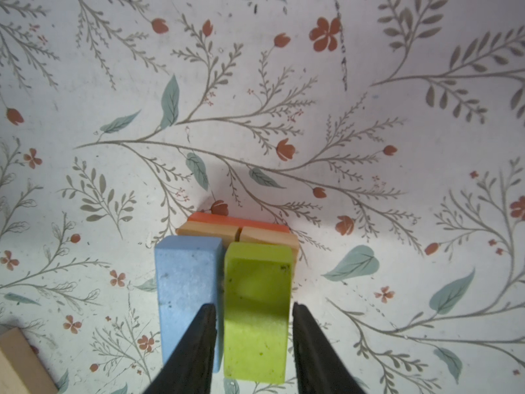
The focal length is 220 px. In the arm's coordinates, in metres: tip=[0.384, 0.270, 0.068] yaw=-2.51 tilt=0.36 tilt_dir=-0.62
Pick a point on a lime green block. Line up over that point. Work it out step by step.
Lime green block: pixel (259, 266)
Spot straight below the gripper: (252, 311)
Error right in the image ~ 0.003 m
Error up in the image ~ 0.021 m
Image right, in the arm's axes = (cos(yaw), sin(yaw)) = (cos(-2.51), sin(-2.51)) = (-0.807, -0.590)
Image up, in the arm's axes = (-sin(yaw), cos(yaw)) = (0.590, -0.807)
Move = error right * image right + error up * image up = 0.003 * (-0.807, -0.590) + 0.021 * (0.590, -0.807) = (0.010, -0.019) m
Target = tip + move = (0.384, 0.270) + (0.010, -0.019) = (0.394, 0.251) m
Distance to move = sqrt(0.010**2 + (-0.019)**2) = 0.021 m
Lined up before the move (within 0.02 m)? 0.021 >= 0.02, so no
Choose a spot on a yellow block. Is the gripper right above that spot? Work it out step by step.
Yellow block: pixel (196, 229)
Spot straight below the gripper: (252, 311)
Error right in the image ~ -0.031 m
Error up in the image ~ 0.030 m
Image right, in the arm's axes = (cos(yaw), sin(yaw)) = (cos(-2.51), sin(-2.51)) = (-0.807, -0.590)
Image up, in the arm's axes = (-sin(yaw), cos(yaw)) = (0.590, -0.807)
Move = error right * image right + error up * image up = -0.031 * (-0.807, -0.590) + 0.030 * (0.590, -0.807) = (0.043, -0.006) m
Target = tip + move = (0.384, 0.270) + (0.043, -0.006) = (0.427, 0.264) m
Distance to move = sqrt(0.043**2 + (-0.006)**2) = 0.043 m
Lined up (within 0.02 m)? 0.043 >= 0.02, so no
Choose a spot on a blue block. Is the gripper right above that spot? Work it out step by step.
Blue block: pixel (189, 257)
Spot straight below the gripper: (252, 311)
Error right in the image ~ -0.028 m
Error up in the image ~ 0.023 m
Image right, in the arm's axes = (cos(yaw), sin(yaw)) = (cos(-2.51), sin(-2.51)) = (-0.807, -0.590)
Image up, in the arm's axes = (-sin(yaw), cos(yaw)) = (0.590, -0.807)
Move = error right * image right + error up * image up = -0.028 * (-0.807, -0.590) + 0.023 * (0.590, -0.807) = (0.036, -0.002) m
Target = tip + move = (0.384, 0.270) + (0.036, -0.002) = (0.420, 0.268) m
Distance to move = sqrt(0.036**2 + (-0.002)**2) = 0.036 m
Lined up (within 0.02 m)? 0.036 >= 0.02, so no
